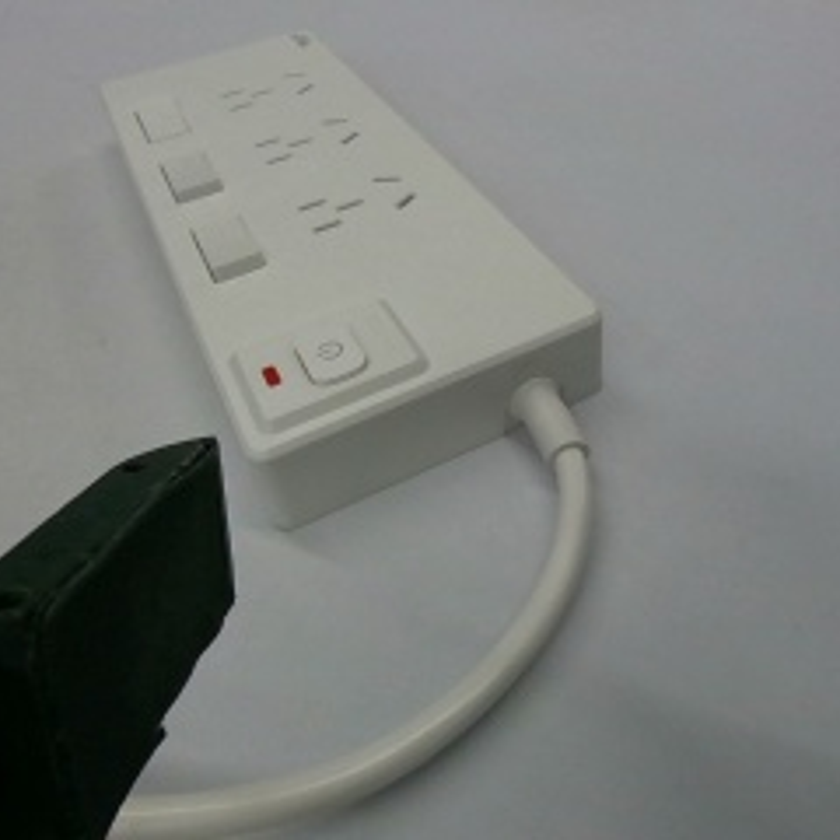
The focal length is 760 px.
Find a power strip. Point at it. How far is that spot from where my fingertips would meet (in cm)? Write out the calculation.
Where the fingertips would meet: at (549, 464), depth ≈ 11.2 cm
Power strip: at (383, 306), depth ≈ 17.9 cm
Ahead = object depth - fingertip depth = 17.9 - 11.2 = 6.7 cm
Right of the fingertips ≈ -3.4 cm
Down from the fingertips ≈ -3.3 cm
Total distance = sqrt(ahead^2 + right^2 + down^2) = sqrt(6.7^2 + (-3.4)^2 + (-3.3)^2) = 8.2 cm
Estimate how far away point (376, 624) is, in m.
0.153
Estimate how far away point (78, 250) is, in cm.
25.1
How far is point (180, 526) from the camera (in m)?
0.082
